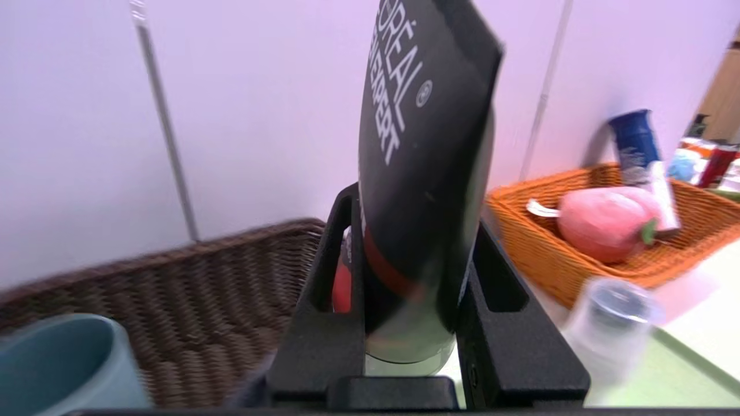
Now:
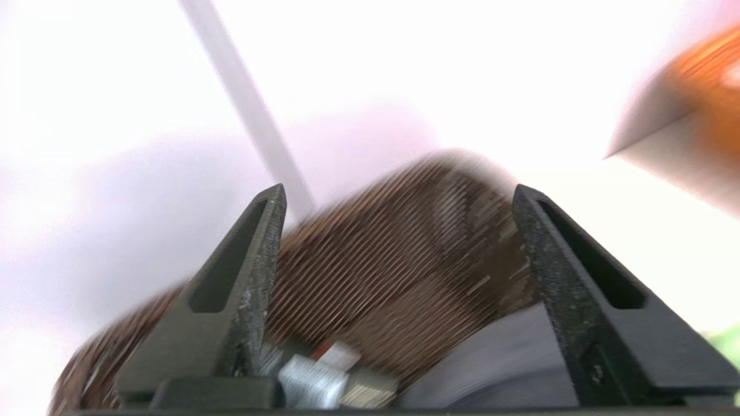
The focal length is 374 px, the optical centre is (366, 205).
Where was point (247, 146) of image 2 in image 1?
[166, 168]
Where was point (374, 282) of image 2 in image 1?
[244, 306]
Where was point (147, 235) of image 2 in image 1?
[59, 217]
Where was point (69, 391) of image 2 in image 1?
out of view
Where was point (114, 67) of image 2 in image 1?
[86, 89]
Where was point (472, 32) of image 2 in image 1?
[348, 134]
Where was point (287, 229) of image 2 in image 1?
[180, 243]
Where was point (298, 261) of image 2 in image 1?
[181, 270]
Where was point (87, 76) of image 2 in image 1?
[63, 90]
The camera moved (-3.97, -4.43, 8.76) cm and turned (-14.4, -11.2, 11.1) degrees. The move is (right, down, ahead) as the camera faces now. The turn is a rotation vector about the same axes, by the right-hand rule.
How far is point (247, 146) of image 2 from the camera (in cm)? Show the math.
Match in image 1: (166, 168)
Lens distortion: small
Corrected for the turn = (166, 168) rotated by (14.4, 11.2, -11.1) degrees = (234, 108)
Disparity in y = 108 − 146 = -38 px
Pixels from centre = 108 − 205 = -97 px
Depth = (focal length × move down − pixels from centre × move ahead) ÷ disparity = (374 × (-4.43) − (-97) × 8.76) ÷ (-38) = (-1656.82 − (-849.72)) ÷ (-38) = -807.1 ÷ (-38) = 21.2 cm
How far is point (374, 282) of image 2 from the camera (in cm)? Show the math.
Match in image 1: (244, 306)
Lens distortion: small
Corrected for the turn = (244, 306) rotated by (14.4, 11.2, -11.1) degrees = (335, 221)
Disparity in y = 221 − 282 = -61 px
Pixels from centre = 221 − 205 = 16 px
Depth = (focal length × move down − pixels from centre × move ahead) ÷ disparity = (374 × (-4.43) − 16 × 8.76) ÷ (-61) = (-1656.82 − 140.16) ÷ (-61) = -1796.98 ÷ (-61) = 29.5 cm
